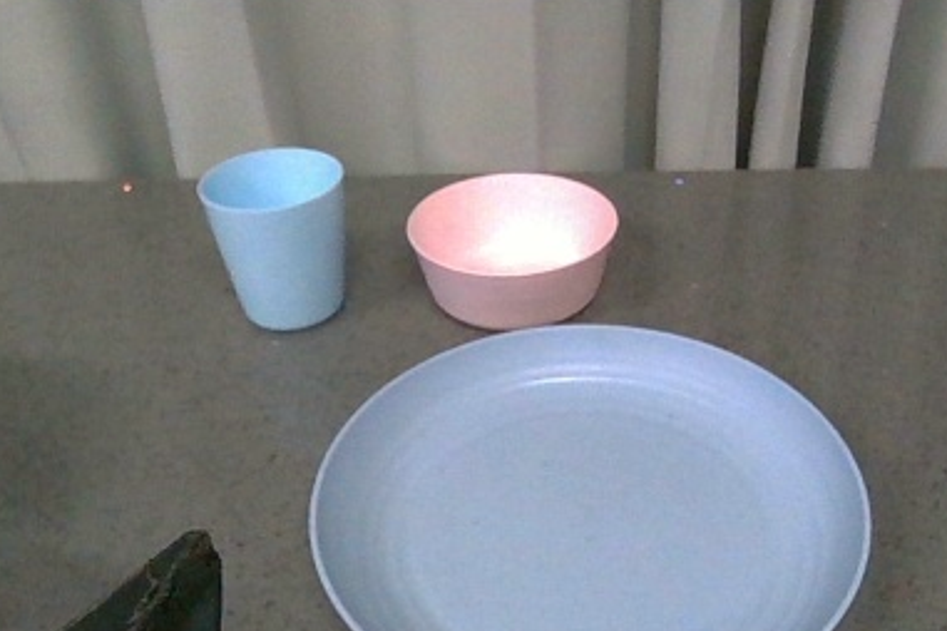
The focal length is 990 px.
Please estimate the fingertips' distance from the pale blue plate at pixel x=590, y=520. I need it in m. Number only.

0.323

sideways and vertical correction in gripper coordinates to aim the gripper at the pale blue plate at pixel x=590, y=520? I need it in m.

0.010 right / 0.209 down

